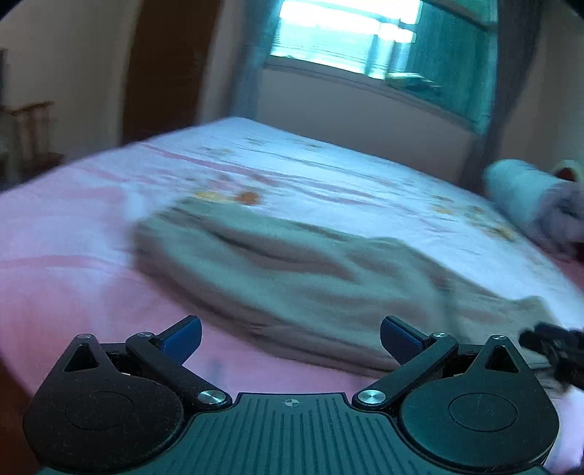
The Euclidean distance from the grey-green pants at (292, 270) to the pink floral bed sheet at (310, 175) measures 46.8 cm.
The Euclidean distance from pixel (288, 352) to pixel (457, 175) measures 202.1 cm.
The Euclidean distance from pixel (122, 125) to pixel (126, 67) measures 52.4 cm.
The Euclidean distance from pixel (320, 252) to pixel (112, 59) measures 239.5 cm.
